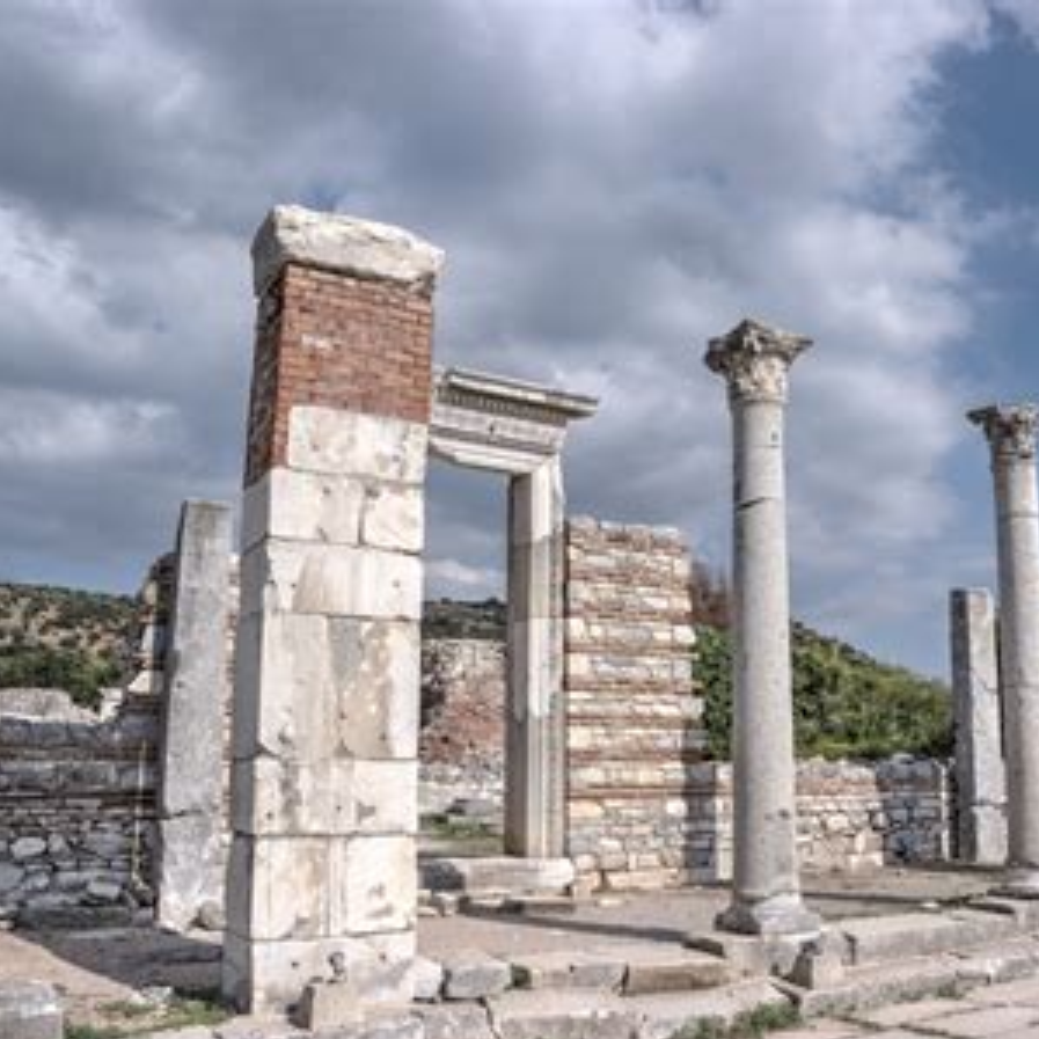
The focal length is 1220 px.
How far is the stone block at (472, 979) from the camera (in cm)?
650.0
